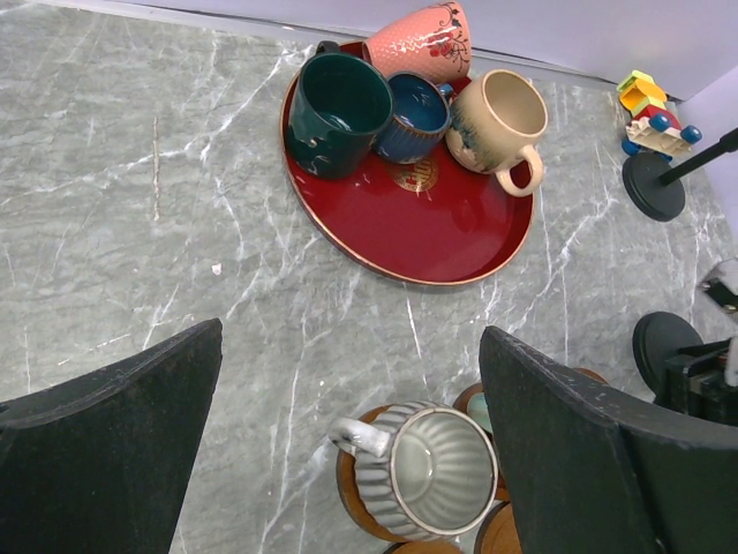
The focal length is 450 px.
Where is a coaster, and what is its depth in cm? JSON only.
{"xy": [362, 518], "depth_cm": 35.8}
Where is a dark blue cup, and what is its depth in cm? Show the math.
Position in the image: (411, 95)
Opposite edges: (406, 162), (424, 78)
Size in pixels = √((424 - 406)² + (162 - 78)²) = 86 px
True size ≈ 9.0 cm
Distance = focal length × true size / size in pixels = 450 × 9.0 / 86 = 47.1 cm
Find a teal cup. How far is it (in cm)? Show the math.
Position in the image: (341, 103)
Opposite edges: (298, 166), (366, 64)
Size in pixels = √((366 - 298)² + (166 - 64)²) = 123 px
True size ≈ 11.3 cm
Distance = focal length × true size / size in pixels = 450 × 11.3 / 123 = 41.3 cm
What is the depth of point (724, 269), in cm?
28.5
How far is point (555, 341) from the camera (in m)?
0.504
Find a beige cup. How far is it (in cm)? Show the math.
Position in the image: (477, 144)
Opposite edges: (493, 173), (501, 70)
Size in pixels = √((501 - 493)² + (173 - 70)²) = 103 px
True size ≈ 10.7 cm
Distance = focal length × true size / size in pixels = 450 × 10.7 / 103 = 46.7 cm
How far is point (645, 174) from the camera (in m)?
0.649
